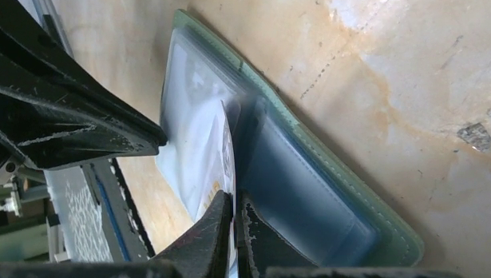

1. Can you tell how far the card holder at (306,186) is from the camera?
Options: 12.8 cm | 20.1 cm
12.8 cm
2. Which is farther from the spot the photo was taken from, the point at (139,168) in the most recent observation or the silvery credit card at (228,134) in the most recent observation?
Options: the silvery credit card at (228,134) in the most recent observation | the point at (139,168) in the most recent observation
the point at (139,168) in the most recent observation
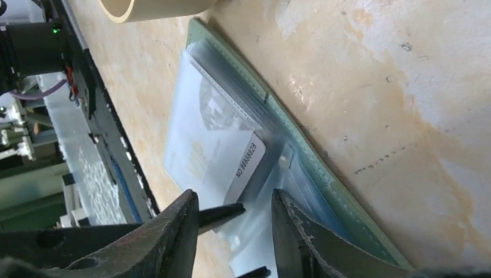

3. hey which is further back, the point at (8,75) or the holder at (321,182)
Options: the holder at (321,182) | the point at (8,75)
the point at (8,75)
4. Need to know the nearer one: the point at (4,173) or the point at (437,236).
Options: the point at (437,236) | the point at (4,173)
the point at (437,236)
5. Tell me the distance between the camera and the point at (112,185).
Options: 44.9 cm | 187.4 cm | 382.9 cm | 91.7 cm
44.9 cm
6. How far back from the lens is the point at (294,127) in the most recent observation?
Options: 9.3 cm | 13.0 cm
13.0 cm
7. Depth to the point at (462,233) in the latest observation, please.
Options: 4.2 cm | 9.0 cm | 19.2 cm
9.0 cm
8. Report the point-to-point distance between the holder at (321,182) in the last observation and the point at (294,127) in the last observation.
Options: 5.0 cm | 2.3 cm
2.3 cm
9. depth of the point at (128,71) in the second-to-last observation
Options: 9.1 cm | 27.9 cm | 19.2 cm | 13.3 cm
27.9 cm
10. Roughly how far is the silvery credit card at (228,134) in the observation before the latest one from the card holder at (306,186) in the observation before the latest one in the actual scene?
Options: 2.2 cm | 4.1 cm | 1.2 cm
4.1 cm
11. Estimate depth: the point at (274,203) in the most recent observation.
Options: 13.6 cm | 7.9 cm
13.6 cm
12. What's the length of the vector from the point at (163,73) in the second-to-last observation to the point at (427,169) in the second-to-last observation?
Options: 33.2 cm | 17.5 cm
17.5 cm
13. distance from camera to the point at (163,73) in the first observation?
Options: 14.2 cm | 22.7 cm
22.7 cm
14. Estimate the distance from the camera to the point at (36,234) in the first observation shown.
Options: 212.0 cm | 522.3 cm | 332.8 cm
522.3 cm
